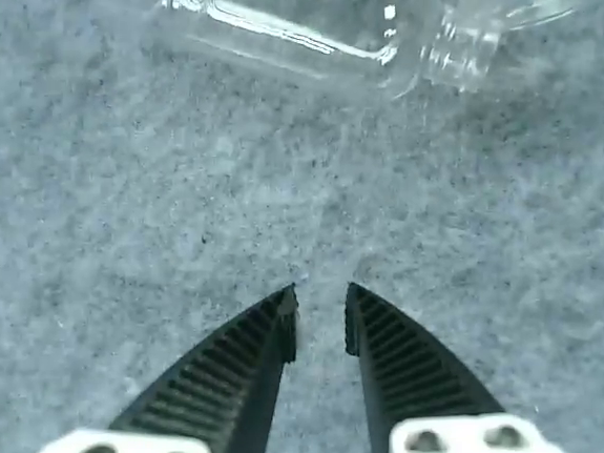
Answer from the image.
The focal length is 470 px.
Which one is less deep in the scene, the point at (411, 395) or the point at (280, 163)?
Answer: The point at (411, 395).
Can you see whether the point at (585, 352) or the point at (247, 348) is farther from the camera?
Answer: The point at (585, 352).
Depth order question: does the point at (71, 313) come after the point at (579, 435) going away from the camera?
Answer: Yes.
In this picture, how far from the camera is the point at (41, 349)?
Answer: About 17.0 centimetres.
